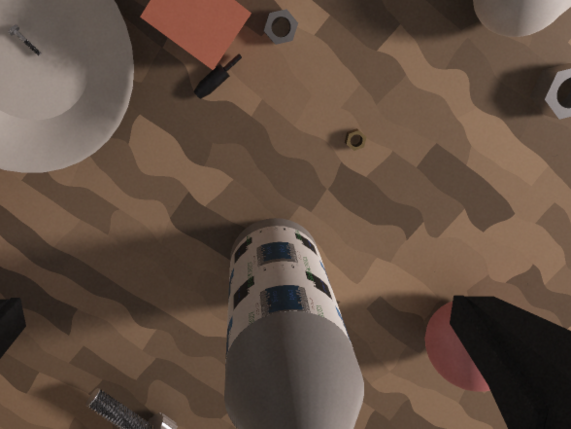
[request] Is the block on the left or right of the gripper as seen in the photo?
[reply] Looks like left.
[request] How much space is there between your fingertips and the bottle? A rough figure will do.
[reply] 5 inches away.
[request] How far are the pincers' tips from the nut at pixel 291,26? A rough figure will do.
[reply] Roughly 10 inches.
[request] Tell me how much farther the gripper must advance to line up with the block. A rough figure will do.
[reply] About 8 inches along the axis.
[request] What direction, left or right, puts the gripper in line with the plug?
[reply] The plug? left.
[request] Tell me if the tool tip is pointed at the nut at pixel 359,143 with no more than 2 inches of miss. Return a boolean.
[reply] False
